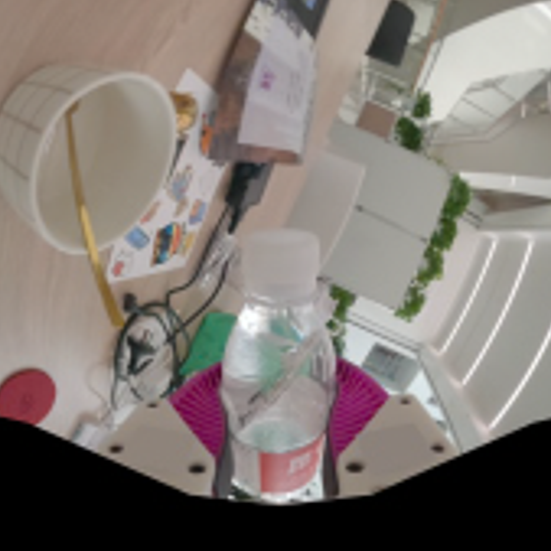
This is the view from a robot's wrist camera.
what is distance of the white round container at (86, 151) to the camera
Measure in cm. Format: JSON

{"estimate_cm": 12.6}

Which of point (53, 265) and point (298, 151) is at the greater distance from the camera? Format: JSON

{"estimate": "point (298, 151)"}

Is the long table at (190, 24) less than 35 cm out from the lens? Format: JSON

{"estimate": true}

